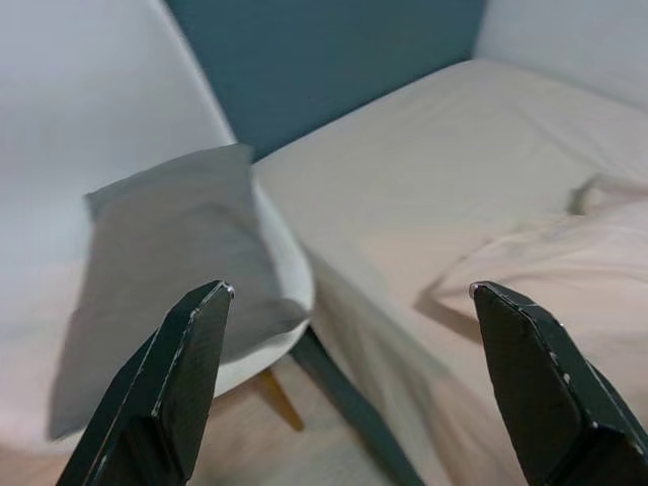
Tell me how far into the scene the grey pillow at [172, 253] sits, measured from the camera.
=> 505 mm
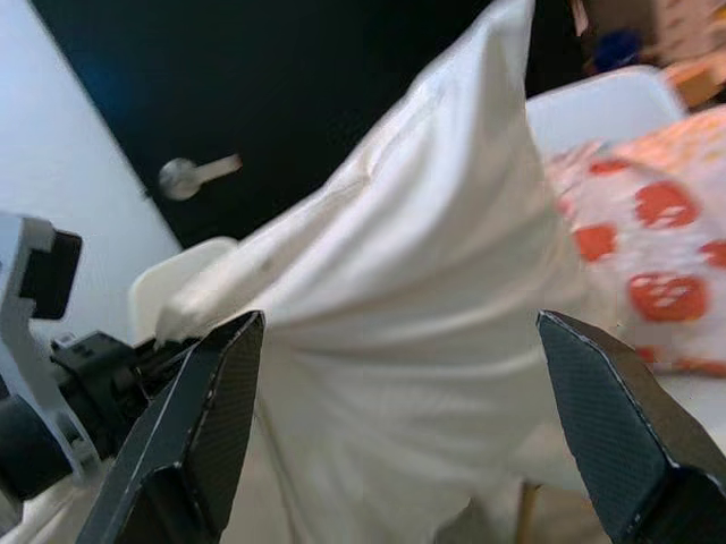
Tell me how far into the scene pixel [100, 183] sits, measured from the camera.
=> 889 mm
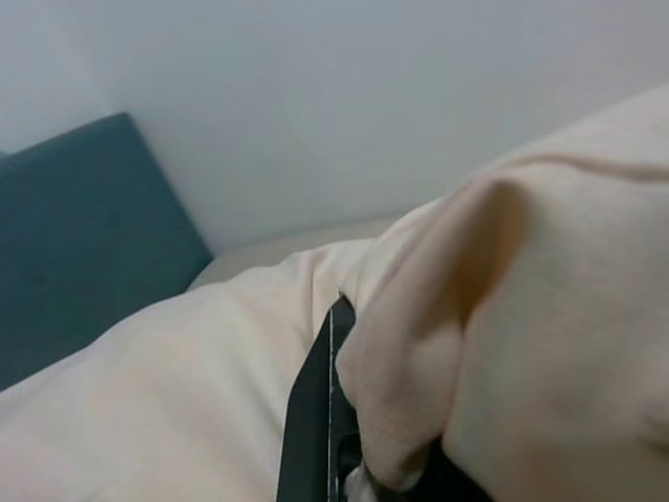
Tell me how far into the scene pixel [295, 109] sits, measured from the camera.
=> 876 mm
